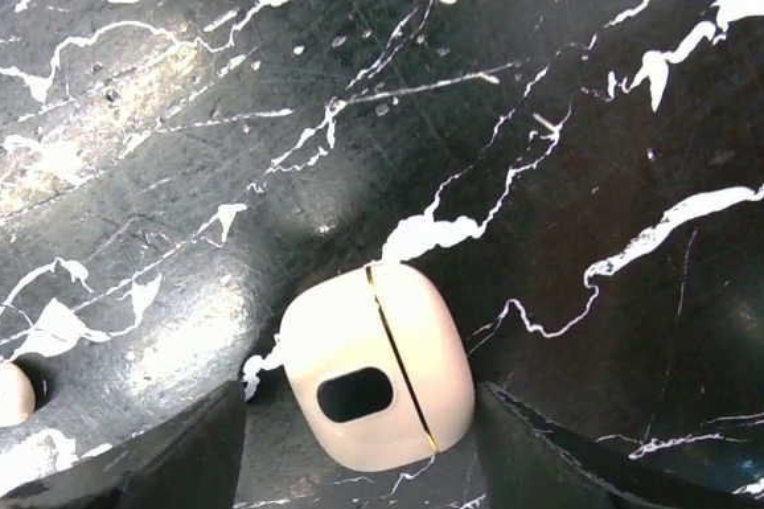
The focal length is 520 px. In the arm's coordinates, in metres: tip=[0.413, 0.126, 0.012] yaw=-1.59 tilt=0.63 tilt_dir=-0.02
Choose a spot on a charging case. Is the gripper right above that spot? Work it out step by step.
Charging case: pixel (374, 360)
Going straight down, the gripper lands at: (354, 390)
Offset right in the picture ≈ 0.006 m
Offset up in the picture ≈ 0.015 m
Picture right, in the arm's axes = (cos(yaw), sin(yaw)) = (cos(-1.59), sin(-1.59)) = (-0.019, -1.000)
Picture up, in the arm's axes = (-sin(yaw), cos(yaw)) = (1.000, -0.019)
Move = offset right · picture right + offset up · picture up = 0.006 · (-0.019, -1.000) + 0.015 · (1.000, -0.019) = (0.015, -0.006) m
Goal = tip + move = (0.413, 0.126) + (0.015, -0.006) = (0.428, 0.120) m
Distance to move = √(0.015² + (-0.006)²) = 0.016 m
Lined up (within 0.02 m)? 0.016 < 0.02, so yes
